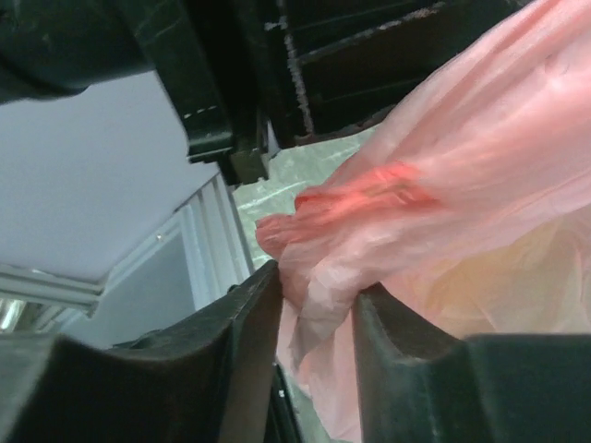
Range to pixel (171, 136) (cm)?
It's 49.8 cm away.
What's the 3D distance pixel (170, 223) to pixel (432, 74) (cm)?
Approximately 53.6 cm.
What's the depth to pixel (383, 133) (cm)?
The depth is 10.9 cm.
If you stretched a string from pixel (364, 288) straight to pixel (171, 136), how long would it be (cm)?
The distance is about 43.7 cm.
Work out which of pixel (521, 46) and pixel (364, 288) is closer to the camera.
Pixel (521, 46) is closest.
Which is nearer in depth, pixel (432, 74) or pixel (170, 223)?
Closer: pixel (432, 74)
